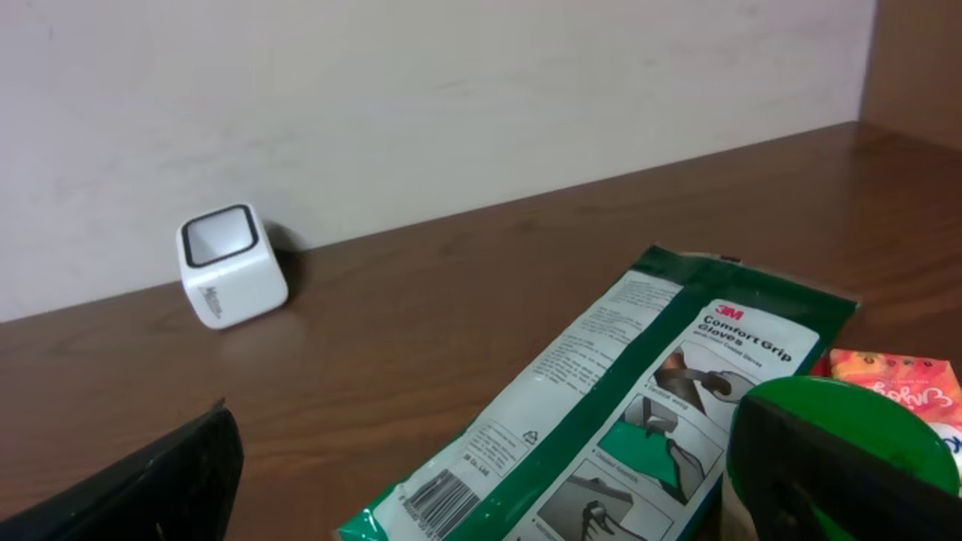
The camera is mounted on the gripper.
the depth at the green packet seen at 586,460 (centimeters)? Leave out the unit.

25.0

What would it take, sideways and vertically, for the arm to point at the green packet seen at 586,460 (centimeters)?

right 5.6; down 12.3

